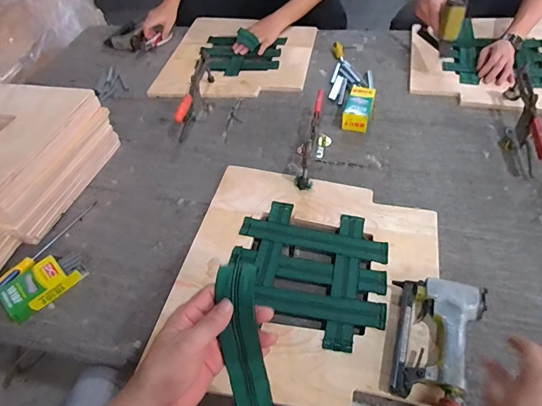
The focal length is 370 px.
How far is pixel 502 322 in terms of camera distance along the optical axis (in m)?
0.62

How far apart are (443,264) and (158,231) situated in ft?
1.89

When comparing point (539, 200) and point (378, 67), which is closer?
point (539, 200)

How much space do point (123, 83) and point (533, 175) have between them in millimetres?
1163

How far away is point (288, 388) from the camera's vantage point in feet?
1.89

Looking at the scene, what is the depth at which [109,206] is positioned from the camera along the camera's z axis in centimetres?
87.5

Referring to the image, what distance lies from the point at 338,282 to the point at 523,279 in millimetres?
325

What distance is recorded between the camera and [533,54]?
3.570 ft

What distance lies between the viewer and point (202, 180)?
88.8 centimetres

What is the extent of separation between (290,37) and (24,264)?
1036mm

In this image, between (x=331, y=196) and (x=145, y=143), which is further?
(x=145, y=143)

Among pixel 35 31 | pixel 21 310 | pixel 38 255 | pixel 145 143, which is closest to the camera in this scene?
pixel 21 310

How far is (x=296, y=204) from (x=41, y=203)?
0.54 m

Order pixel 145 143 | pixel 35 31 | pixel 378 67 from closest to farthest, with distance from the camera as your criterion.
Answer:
pixel 145 143
pixel 378 67
pixel 35 31

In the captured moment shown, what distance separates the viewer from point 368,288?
0.67 metres

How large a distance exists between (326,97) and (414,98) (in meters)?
0.24

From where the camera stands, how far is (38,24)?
4.938ft

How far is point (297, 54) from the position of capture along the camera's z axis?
121.8 cm

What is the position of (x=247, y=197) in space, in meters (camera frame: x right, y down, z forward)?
(-0.051, -0.011, 0.829)

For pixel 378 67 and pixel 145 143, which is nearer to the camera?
pixel 145 143

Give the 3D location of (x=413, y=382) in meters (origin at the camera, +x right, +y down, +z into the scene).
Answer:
(0.205, 0.260, 0.542)

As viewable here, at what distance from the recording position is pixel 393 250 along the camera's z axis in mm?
717

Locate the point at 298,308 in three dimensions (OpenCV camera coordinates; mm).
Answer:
(48, 185, 655)
